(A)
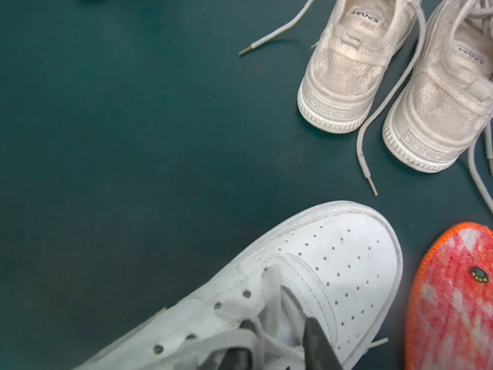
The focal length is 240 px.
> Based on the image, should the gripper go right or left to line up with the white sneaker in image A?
Right
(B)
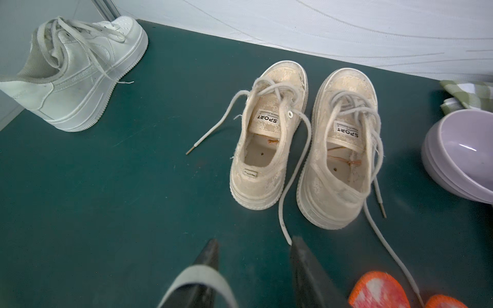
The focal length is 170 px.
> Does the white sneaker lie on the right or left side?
Left
